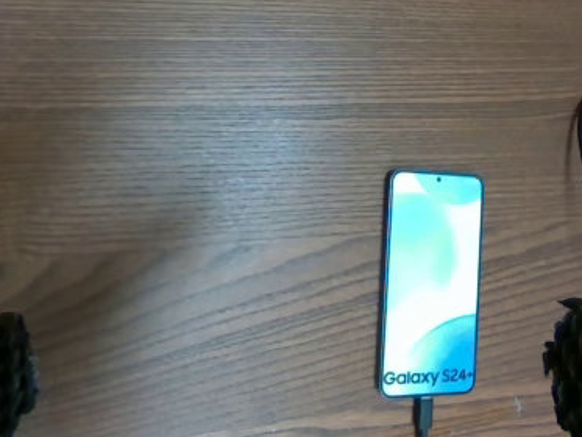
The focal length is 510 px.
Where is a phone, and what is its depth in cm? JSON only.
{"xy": [434, 214], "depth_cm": 35.9}
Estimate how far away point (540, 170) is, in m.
0.40
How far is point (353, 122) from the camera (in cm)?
35.4
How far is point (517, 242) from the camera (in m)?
0.39
